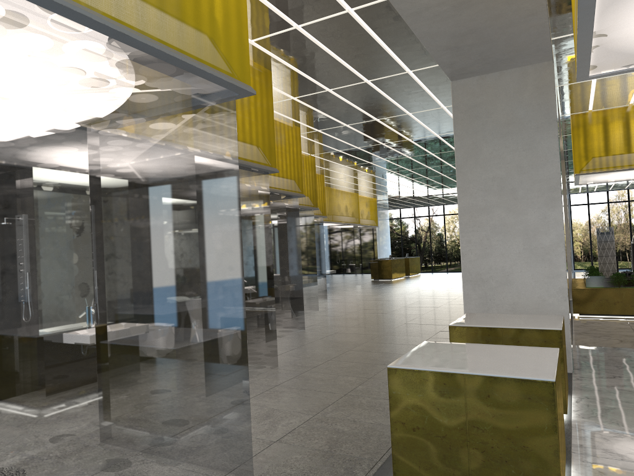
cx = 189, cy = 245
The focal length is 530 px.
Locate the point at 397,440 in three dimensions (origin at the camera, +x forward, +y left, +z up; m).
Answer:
(4.84, -1.91, -1.78)

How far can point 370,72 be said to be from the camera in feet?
35.8

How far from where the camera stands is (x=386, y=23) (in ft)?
28.2

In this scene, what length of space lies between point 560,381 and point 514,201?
530 centimetres

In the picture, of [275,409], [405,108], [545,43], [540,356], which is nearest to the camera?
[540,356]

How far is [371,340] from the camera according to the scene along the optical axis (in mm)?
13038

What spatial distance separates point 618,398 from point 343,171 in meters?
18.0

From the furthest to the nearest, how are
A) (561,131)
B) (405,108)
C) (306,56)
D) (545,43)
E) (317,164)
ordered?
(317,164) → (561,131) → (405,108) → (306,56) → (545,43)

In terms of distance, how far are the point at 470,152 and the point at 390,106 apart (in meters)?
4.15

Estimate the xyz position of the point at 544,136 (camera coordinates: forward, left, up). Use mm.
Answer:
(9187, -6195, 1900)

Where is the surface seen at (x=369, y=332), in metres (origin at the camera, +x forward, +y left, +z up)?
(14.33, -4.89, -2.34)

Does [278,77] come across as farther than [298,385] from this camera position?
Yes

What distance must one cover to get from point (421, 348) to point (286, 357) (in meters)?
5.78

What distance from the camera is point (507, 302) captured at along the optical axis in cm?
953

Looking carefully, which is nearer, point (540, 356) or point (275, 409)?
point (540, 356)

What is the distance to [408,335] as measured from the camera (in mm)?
13547

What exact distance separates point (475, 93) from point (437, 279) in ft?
96.7

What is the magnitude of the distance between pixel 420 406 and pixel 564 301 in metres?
6.16

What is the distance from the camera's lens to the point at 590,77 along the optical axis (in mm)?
6164

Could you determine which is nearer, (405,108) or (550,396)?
(550,396)

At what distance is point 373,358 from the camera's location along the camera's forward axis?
428 inches

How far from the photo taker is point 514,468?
4305mm

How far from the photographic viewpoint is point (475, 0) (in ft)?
22.2
